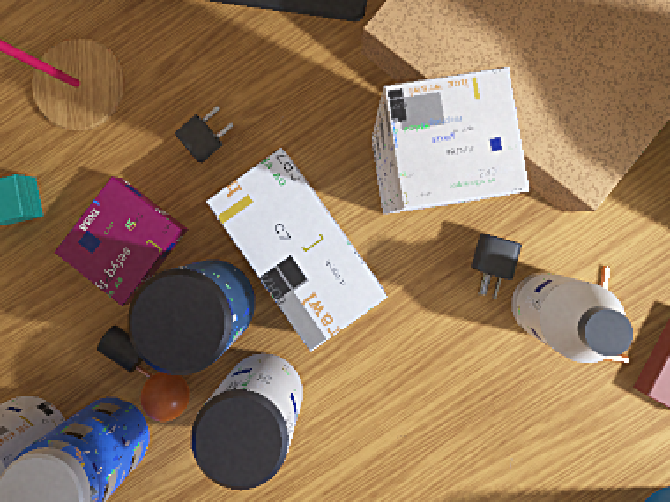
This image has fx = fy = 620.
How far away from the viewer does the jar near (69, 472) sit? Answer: About 41.8 centimetres.
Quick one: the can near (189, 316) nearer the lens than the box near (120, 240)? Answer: Yep
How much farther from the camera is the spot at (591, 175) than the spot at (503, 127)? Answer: Looks like 13.9 centimetres.
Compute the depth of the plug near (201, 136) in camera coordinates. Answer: It's about 51.4 centimetres away.
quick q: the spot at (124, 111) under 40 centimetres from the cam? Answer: Nope
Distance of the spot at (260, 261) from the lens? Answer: Somewhere near 47.2 centimetres.
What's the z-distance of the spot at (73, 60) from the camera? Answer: The spot at (73, 60) sits about 52.7 centimetres away.
